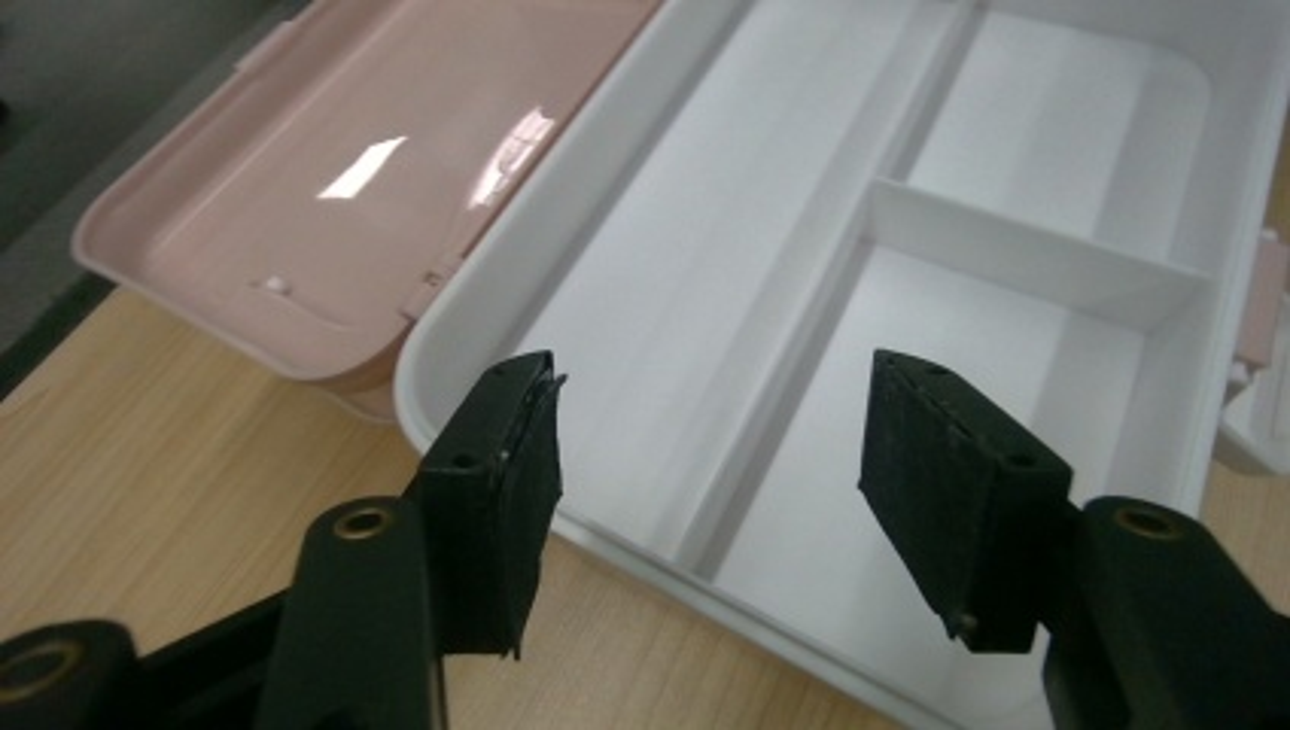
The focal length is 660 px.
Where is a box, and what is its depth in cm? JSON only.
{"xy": [865, 193], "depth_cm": 16.6}
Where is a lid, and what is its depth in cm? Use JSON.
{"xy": [293, 223], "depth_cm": 23.9}
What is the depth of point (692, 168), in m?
0.199
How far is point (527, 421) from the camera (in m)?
0.083
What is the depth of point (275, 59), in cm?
26.4
